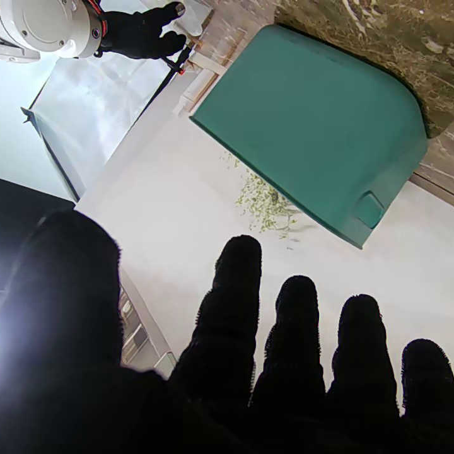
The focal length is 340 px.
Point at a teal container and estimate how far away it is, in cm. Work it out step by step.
Position in the image: (312, 115)
Edge pixels: (273, 186), (364, 62)
Apparent size = √((364 − 273)² + (186 − 62)²) = 154 px
True size ≈ 14.0 cm
Depth = focal length × true size ÷ apparent size = 340 × 14.0 ÷ 154 = 30.9 cm
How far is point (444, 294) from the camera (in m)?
0.562
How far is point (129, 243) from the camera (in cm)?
107.0
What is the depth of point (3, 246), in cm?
302.1
